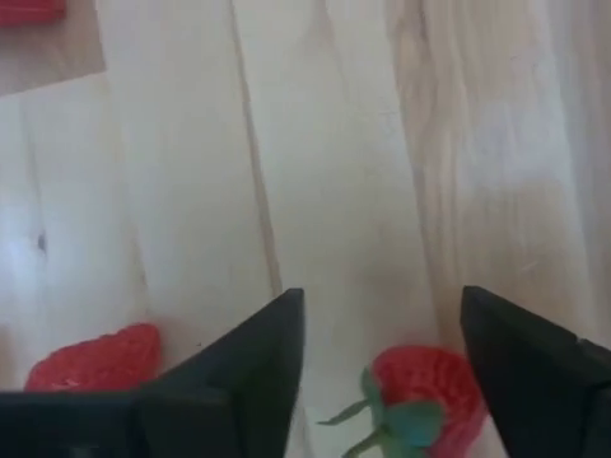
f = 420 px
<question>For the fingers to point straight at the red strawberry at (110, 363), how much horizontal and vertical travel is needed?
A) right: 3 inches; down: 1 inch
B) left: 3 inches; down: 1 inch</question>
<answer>B)</answer>
